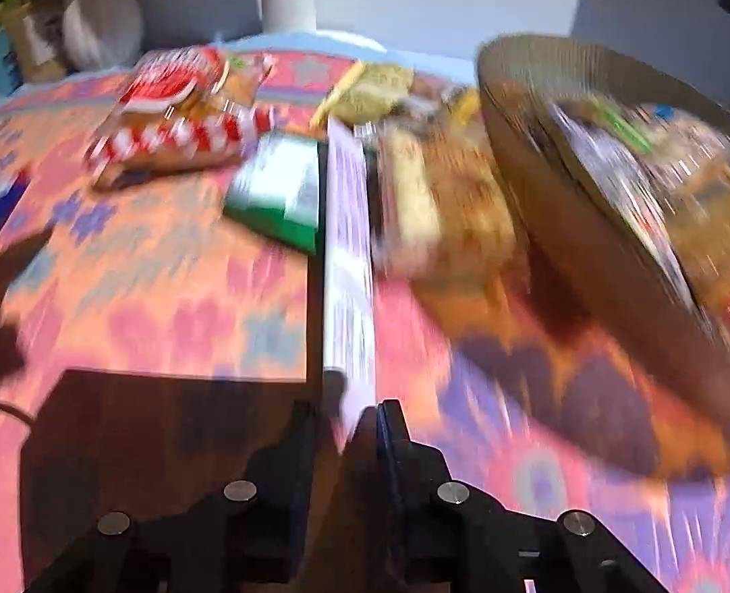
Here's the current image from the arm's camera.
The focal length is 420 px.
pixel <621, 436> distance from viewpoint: 12.4 cm
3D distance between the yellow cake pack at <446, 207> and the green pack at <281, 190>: 7.2 cm
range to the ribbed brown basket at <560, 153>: 13.9 cm
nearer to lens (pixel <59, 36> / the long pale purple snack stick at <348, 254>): The long pale purple snack stick at <348, 254>
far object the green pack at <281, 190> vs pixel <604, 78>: Pixel <604, 78>
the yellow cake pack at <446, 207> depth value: 14.8 cm
